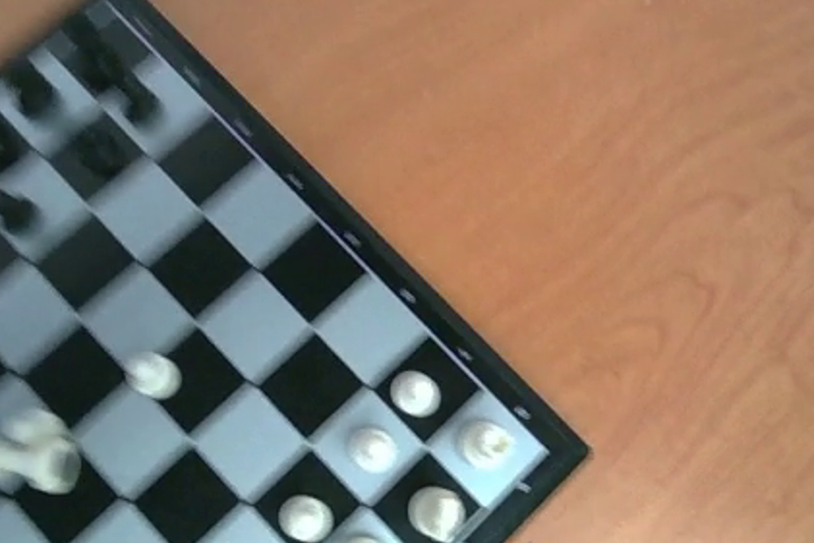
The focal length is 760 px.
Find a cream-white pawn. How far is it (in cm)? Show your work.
Pixel: (437, 513)
Edge pixels: (414, 497), (459, 527)
Span in pixels = sqrt((459 - 414)^2 + (527 - 497)^2) = 54 px
Actual span: about 2.0 cm
Depth = focal length * actual span / span in pixels = 760 * 2.0 / 54 = 28.1 cm
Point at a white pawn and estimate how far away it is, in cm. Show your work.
Pixel: (304, 514)
Edge pixels: (279, 518), (333, 518)
Span in pixels = 333 - 279 = 54 px
Actual span: about 2.0 cm
Depth = focal length * actual span / span in pixels = 760 * 2.0 / 54 = 28.1 cm
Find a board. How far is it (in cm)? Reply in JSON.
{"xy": [205, 252], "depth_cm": 30.0}
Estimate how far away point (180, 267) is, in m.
0.298
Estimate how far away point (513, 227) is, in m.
0.323
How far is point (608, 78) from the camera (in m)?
0.338
